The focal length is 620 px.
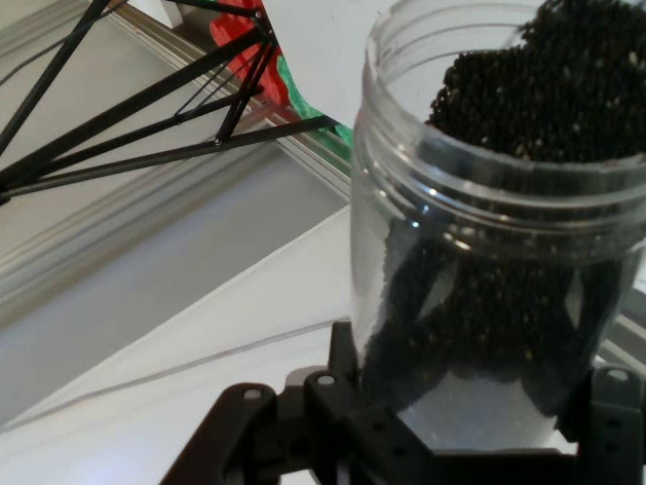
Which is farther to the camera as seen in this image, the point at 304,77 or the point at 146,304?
the point at 146,304

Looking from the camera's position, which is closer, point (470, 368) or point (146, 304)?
point (470, 368)

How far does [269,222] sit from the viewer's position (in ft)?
3.234

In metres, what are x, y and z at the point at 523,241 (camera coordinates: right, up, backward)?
(0.035, 0.000, -0.107)

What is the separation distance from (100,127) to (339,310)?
401mm

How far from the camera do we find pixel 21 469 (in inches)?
29.18

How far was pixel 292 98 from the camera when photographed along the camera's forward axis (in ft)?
3.391

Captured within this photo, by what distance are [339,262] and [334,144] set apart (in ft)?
0.695

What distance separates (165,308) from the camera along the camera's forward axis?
891mm

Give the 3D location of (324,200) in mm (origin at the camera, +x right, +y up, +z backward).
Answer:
(2, 67, -989)

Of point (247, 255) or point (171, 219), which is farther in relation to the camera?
point (171, 219)

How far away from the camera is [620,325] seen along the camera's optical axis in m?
0.560

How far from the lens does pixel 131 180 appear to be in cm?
105.4

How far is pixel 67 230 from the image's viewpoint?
990mm

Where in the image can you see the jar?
[500, 222]

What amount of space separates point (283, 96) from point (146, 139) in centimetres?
27.2

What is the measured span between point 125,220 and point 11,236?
0.598 ft

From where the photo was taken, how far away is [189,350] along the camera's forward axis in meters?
0.822
